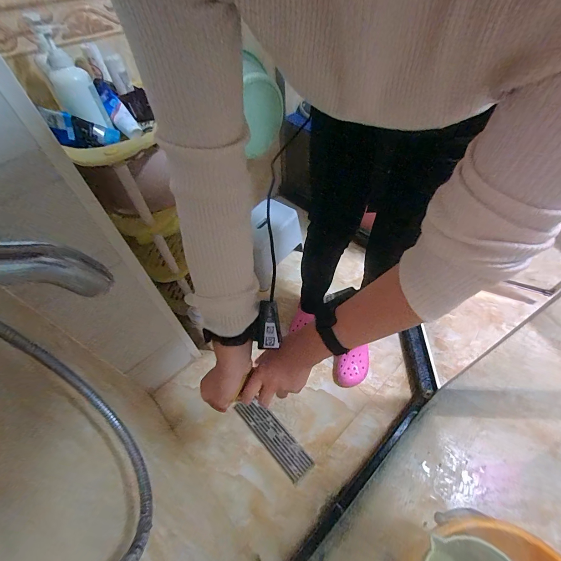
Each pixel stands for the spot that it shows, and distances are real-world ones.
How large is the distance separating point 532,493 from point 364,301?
836mm

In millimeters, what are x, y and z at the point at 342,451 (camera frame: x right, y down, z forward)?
(186, 505, 836)

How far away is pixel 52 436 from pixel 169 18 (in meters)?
0.452

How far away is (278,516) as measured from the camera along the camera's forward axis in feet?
2.479

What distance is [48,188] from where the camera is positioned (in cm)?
48.4

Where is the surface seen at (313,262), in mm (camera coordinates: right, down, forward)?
(102, -52, 870)

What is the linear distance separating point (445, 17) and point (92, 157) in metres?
0.655

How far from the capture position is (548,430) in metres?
0.793

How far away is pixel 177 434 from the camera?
87.6 centimetres

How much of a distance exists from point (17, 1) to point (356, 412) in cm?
130.5

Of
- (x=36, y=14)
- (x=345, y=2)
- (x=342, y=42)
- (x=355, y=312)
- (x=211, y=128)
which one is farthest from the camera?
(x=36, y=14)

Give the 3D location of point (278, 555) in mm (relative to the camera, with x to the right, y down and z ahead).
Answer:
(-2, 672, 695)

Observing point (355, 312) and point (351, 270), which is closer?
point (355, 312)

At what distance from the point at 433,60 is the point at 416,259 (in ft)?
0.536

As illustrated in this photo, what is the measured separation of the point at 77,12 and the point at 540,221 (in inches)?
41.02

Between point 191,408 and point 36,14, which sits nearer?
point 36,14

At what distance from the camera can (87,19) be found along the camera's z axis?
0.751m

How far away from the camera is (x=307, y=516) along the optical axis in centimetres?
74.7

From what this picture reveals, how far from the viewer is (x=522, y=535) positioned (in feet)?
1.743

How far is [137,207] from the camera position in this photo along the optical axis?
0.700 metres

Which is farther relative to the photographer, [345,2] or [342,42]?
[342,42]

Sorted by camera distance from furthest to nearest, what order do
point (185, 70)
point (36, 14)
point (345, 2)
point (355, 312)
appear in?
point (36, 14), point (355, 312), point (185, 70), point (345, 2)

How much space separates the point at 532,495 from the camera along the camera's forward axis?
0.711 metres
